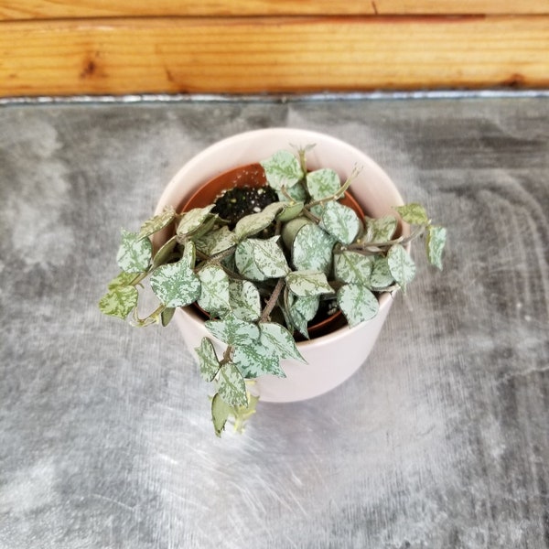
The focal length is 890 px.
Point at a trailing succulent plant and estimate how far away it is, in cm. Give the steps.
Location: (269, 274)
Edge pixels: (104, 312), (442, 227)
Size in the image = sqrt((442 - 104)^2 + (312 - 227)^2) = 349 px
Actual size: about 16.0 cm
Distance = focal length * actual size / size in the image = 890 * 16.0 / 349 = 40.8 cm
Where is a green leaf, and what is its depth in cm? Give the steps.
Location: (233, 330)
Edge pixels: (206, 326), (258, 335)
Size in the image = sqrt((258 - 206)^2 + (335 - 326)^2) = 53 px
Actual size: about 2.3 cm
Distance = focal length * actual size / size in the image = 890 * 2.3 / 53 = 38.6 cm
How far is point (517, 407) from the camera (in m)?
0.509
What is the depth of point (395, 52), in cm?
58.2
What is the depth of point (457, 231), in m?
0.563
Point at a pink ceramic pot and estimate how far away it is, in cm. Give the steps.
Location: (372, 199)
Edge pixels: (271, 128), (323, 392)
Size in the image = sqrt((323 - 271)^2 + (392 - 128)^2) = 269 px
Actual size: about 13.9 cm
Distance = focal length * actual size / size in the image = 890 * 13.9 / 269 = 46.0 cm
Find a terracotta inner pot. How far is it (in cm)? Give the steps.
Location: (260, 181)
Edge pixels: (220, 174), (344, 324)
Size in the image = sqrt((344 - 220)^2 + (324 - 174)^2) = 195 px
Actual size: about 10.3 cm
Distance = focal length * actual size / size in the image = 890 * 10.3 / 195 = 47.0 cm
